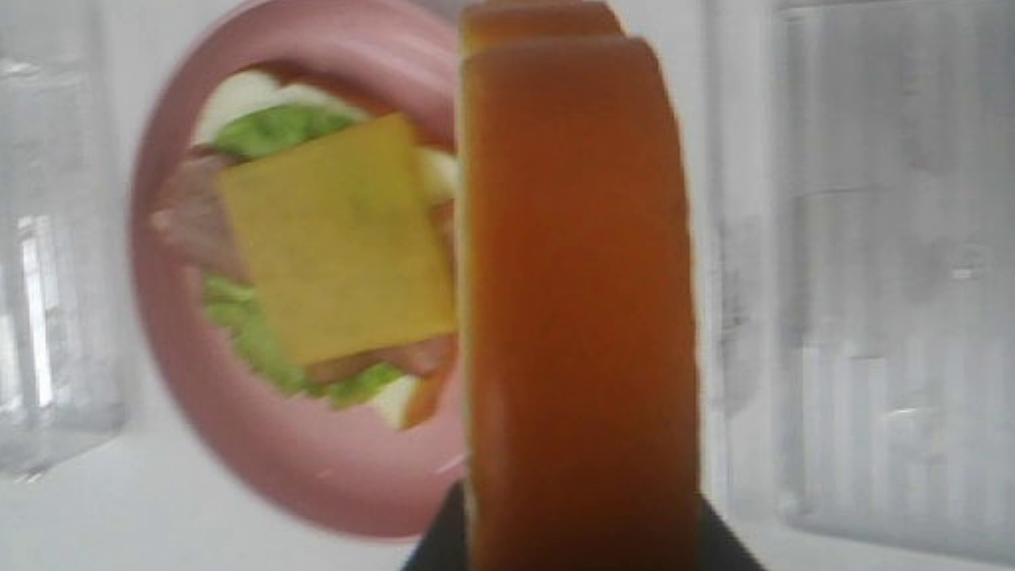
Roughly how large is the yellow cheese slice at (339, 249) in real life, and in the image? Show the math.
Real span ≈ 7.8 cm
Opposite edges: (312, 141), (366, 350)
Span in pixels = √((366 - 312)² + (350 - 141)²) = 216 px
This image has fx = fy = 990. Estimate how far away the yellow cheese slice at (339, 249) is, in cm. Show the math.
Distance from the camera = focal length · real span / span in pixels = 990 · 7.8 / 216 = 35.8 cm
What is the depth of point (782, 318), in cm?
32.5
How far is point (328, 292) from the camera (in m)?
0.360
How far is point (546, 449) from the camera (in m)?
0.079
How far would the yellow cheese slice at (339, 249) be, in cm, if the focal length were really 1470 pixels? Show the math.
Distance from the camera = focal length · real span / span in pixels = 1470 · 7.8 / 216 = 53.1 cm
